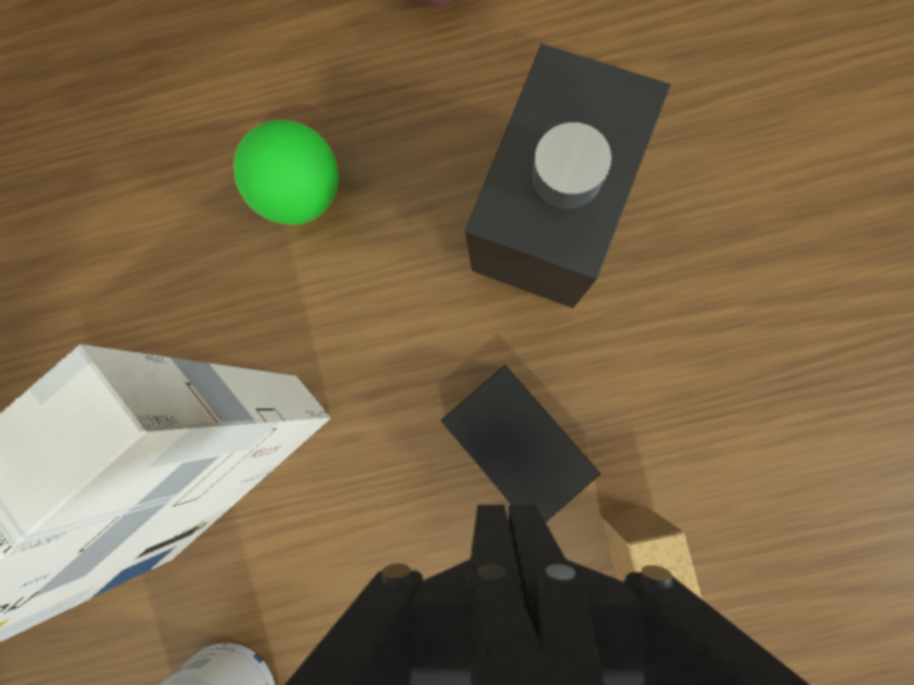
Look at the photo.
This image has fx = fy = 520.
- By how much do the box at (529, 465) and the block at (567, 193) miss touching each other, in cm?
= 4.3
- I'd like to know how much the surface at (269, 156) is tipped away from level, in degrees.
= 8
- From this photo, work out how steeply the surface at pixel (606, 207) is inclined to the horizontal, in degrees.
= 0
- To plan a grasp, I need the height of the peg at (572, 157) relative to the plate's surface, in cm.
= 1.6
